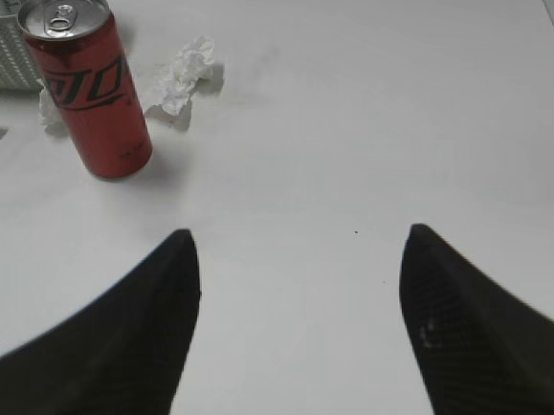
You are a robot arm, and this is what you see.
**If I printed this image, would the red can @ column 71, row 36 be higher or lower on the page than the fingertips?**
higher

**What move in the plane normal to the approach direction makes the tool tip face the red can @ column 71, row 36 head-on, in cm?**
left by 13.1 centimetres / up by 2.9 centimetres

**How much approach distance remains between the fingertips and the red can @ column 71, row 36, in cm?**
18.5 centimetres

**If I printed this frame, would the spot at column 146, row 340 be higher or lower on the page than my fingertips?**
lower

